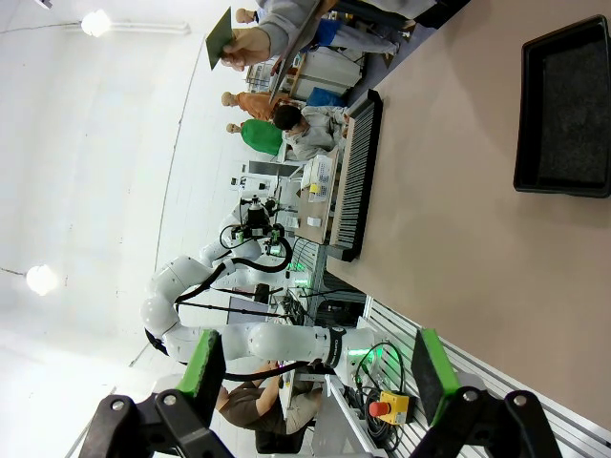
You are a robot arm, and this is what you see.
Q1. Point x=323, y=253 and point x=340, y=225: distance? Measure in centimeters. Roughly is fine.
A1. About 108 cm

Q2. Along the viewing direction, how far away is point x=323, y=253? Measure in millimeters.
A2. About 2107 mm

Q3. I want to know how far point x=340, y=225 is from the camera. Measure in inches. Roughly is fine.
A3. About 41 in

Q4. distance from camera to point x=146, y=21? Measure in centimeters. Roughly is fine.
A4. About 487 cm

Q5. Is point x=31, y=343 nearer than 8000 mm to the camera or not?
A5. Yes

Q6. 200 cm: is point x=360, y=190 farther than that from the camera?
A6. No

